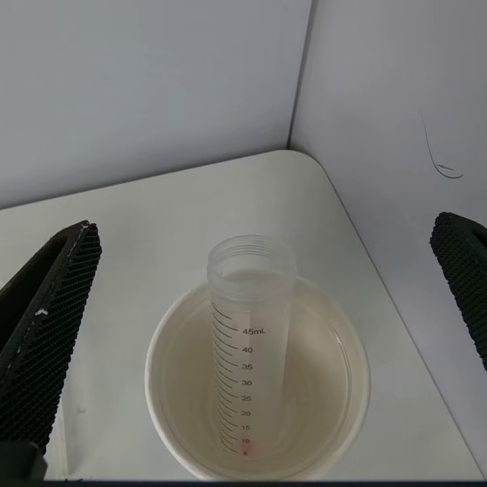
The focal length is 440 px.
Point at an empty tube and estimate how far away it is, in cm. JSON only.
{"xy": [249, 338], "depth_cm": 16.5}
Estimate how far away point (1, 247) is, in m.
0.279
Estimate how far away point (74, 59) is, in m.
0.237
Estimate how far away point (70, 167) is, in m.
0.299
